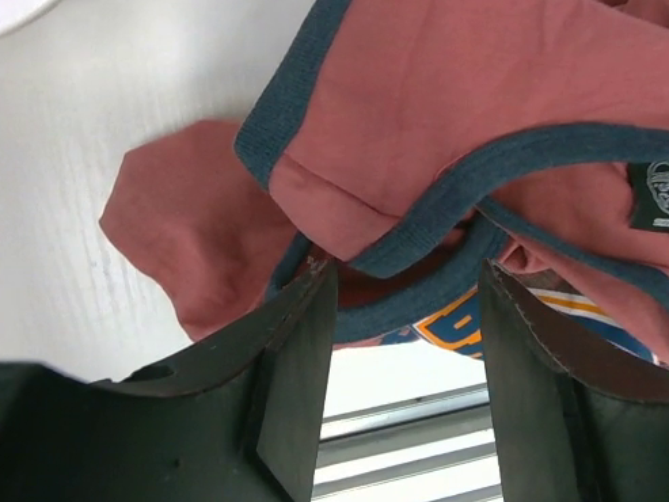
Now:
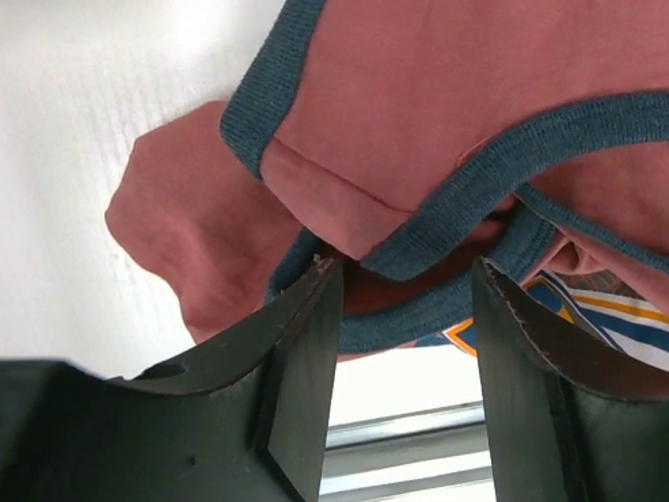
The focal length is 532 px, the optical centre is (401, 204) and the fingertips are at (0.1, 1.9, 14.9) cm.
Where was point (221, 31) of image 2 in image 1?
[208, 58]
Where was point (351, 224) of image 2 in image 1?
[346, 229]
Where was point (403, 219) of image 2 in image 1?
[393, 223]
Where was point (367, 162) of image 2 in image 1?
[362, 175]
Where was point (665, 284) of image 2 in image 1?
[596, 279]
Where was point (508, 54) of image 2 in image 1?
[476, 90]
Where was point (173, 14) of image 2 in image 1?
[164, 39]
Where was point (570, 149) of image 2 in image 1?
[525, 167]
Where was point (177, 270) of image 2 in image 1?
[172, 274]
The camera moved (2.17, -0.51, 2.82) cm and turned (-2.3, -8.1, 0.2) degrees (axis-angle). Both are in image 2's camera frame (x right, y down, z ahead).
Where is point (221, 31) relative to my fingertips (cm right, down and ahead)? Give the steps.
In image 1: (208, 58)
Lens distortion: small
With the camera's turn undone = (208, 58) rotated by (2.3, 8.1, -0.2) degrees = (287, 42)
Shift in x = 287 - 221 = 66 px
Pixels from centre = 287 - 401 = -114 px
Depth = (focal length · move right - pixels from centre · move ahead) / shift = (532 · 2.17 - (-114) · 2.82) / 66 = (1154.44 - (-321.48)) / 66 = 1475.92 / 66 = 22.4 cm
Right of the camera = (x - centre x) · depth / focal length = (221 - 401) · 22.4 / 532 = -7.6 cm
Down from the camera = (y - centre y) · depth / focal length = (31 - 204) · 22.4 / 532 = -7.3 cm
From the fingertips = (right, down, depth) - fingertips = (-7.6, -7.3, 22.4) - (0.1, 1.9, 14.9) = (-7.7, -9.2, 7.5) cm
Between the fingers? no
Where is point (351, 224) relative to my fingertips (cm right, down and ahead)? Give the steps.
In image 1: (346, 229)
Lens distortion: small
With the camera's turn undone = (346, 229) rotated by (2.3, 8.1, -0.2) degrees = (421, 208)
Shift in x = 421 - 351 = 70 px
Pixels from centre = 421 - 401 = 20 px
Depth = (focal length · move right - pixels from centre · move ahead) / shift = (532 · 2.17 - 20 · 2.82) / 70 = (1154.44 - 56.4) / 70 = 1098.04 / 70 = 15.7 cm
Right of the camera = (x - centre x) · depth / focal length = (351 - 401) · 15.7 / 532 = -1.5 cm
Down from the camera = (y - centre y) · depth / focal length = (224 - 204) · 15.7 / 532 = 0.6 cm
From the fingertips = (right, down, depth) - fingertips = (-1.5, 0.6, 15.7) - (0.1, 1.9, 14.9) = (-1.6, -1.3, 0.8) cm
Between the fingers? maybe
